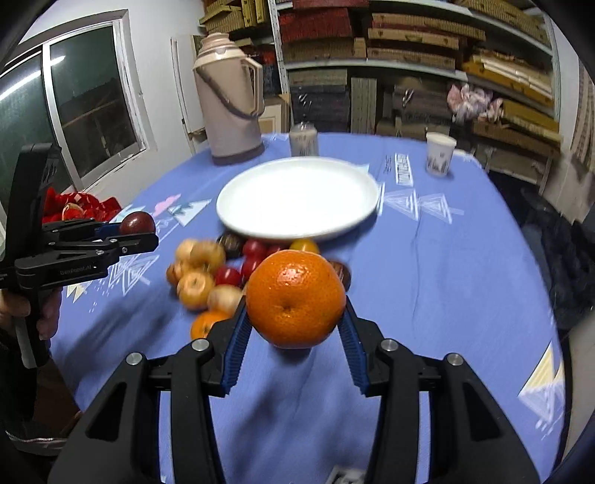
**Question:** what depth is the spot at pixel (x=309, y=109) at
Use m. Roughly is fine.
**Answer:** Close to 1.33 metres.

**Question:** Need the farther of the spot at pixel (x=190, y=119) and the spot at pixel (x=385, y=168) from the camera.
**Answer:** The spot at pixel (x=190, y=119), I'd say.

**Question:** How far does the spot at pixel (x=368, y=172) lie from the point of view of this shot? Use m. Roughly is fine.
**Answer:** Close to 0.45 metres.

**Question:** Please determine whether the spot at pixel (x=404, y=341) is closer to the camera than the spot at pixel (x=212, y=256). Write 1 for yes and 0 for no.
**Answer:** 1

